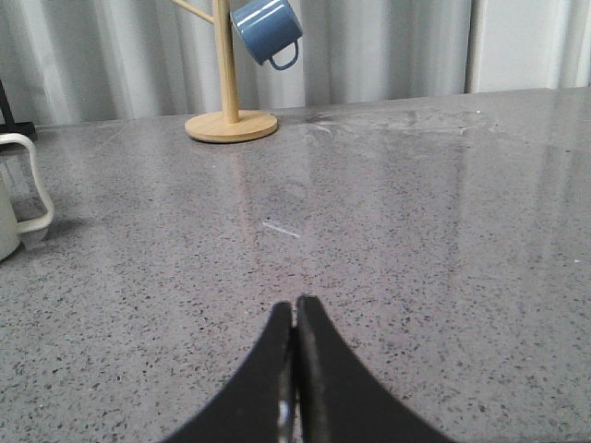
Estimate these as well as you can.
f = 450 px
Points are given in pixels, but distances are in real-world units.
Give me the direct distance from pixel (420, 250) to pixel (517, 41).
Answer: 21.9 inches.
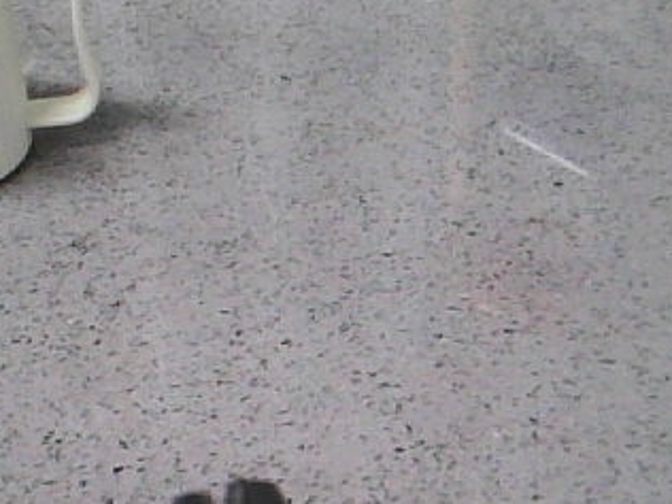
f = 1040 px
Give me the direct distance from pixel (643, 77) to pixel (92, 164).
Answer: 8.5 inches.
